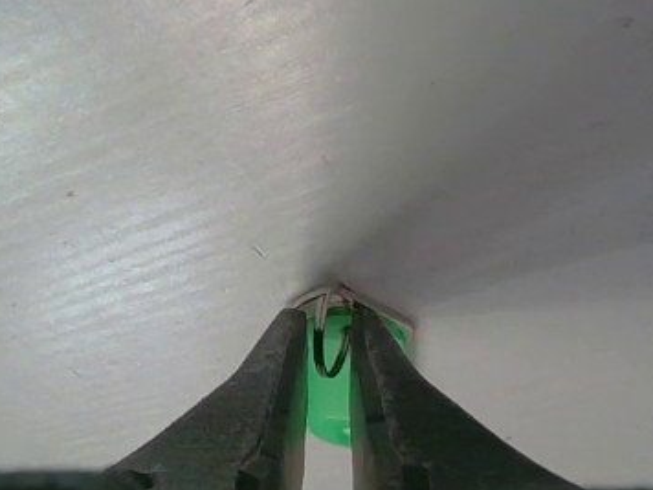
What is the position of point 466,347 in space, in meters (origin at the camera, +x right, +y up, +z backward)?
(0.028, -0.020, -0.157)

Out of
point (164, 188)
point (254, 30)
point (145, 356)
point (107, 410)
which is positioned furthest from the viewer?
point (107, 410)

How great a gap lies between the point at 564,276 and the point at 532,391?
3.8 cm

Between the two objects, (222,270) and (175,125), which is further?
(222,270)

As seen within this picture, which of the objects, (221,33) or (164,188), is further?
(164,188)

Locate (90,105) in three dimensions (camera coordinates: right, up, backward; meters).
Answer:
(-0.037, 0.022, -0.124)

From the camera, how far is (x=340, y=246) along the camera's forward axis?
0.140m

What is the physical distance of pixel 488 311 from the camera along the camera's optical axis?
0.147 meters

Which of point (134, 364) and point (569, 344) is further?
point (134, 364)

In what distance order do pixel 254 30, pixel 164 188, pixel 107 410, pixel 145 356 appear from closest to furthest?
1. pixel 254 30
2. pixel 164 188
3. pixel 145 356
4. pixel 107 410

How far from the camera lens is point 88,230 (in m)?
0.147

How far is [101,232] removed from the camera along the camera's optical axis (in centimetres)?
14.7

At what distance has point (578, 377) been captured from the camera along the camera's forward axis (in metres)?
0.159

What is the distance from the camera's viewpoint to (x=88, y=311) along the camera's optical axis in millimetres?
168

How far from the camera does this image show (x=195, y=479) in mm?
74

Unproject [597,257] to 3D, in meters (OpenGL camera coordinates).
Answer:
(0.046, -0.002, -0.133)

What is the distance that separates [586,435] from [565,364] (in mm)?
29

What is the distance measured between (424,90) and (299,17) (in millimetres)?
21

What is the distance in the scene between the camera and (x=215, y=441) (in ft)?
0.278

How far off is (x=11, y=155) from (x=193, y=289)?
4.2 cm

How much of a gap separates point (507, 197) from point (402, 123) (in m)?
0.022

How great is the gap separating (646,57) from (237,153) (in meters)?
0.062

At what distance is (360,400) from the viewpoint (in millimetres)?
115
